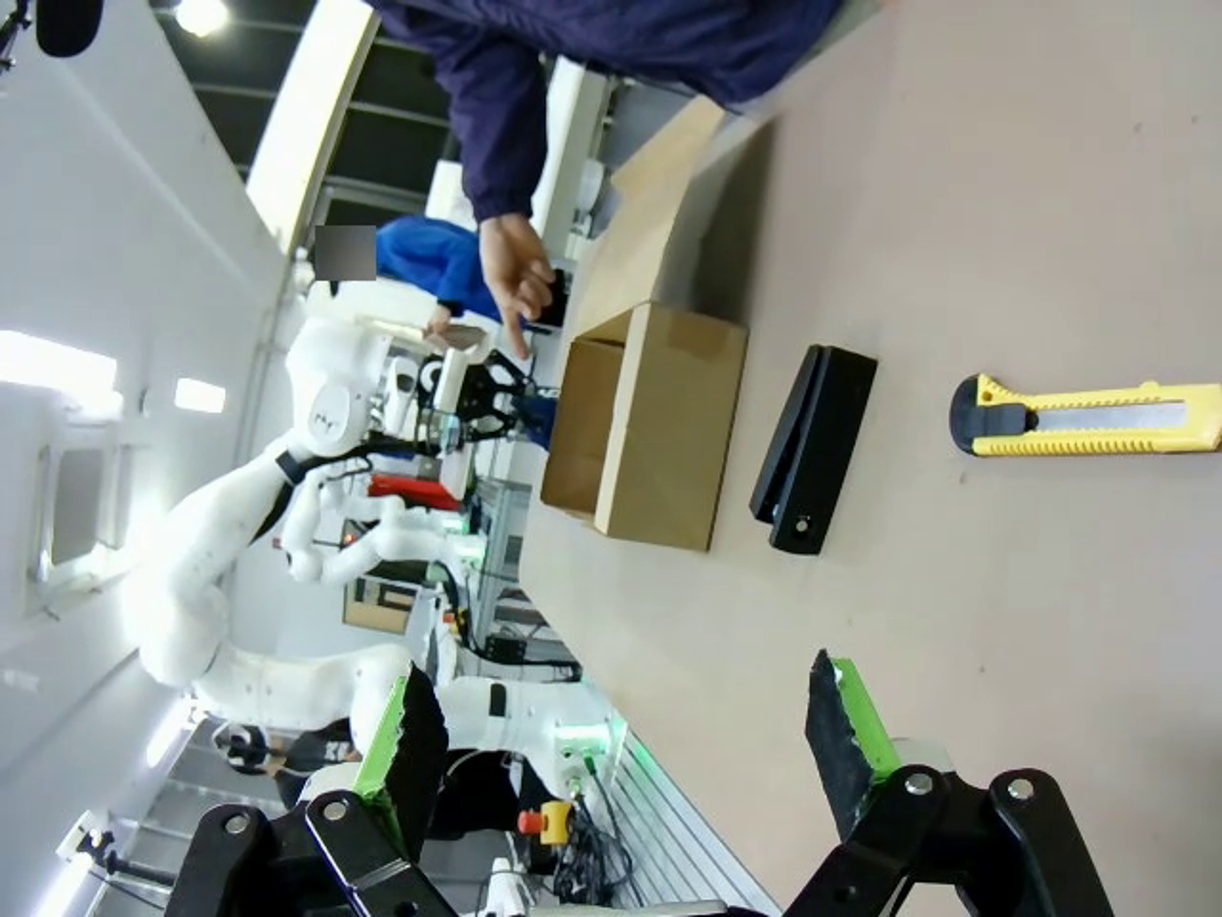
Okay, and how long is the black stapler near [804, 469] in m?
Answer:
~0.120 m
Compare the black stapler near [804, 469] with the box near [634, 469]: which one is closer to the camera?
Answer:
the black stapler
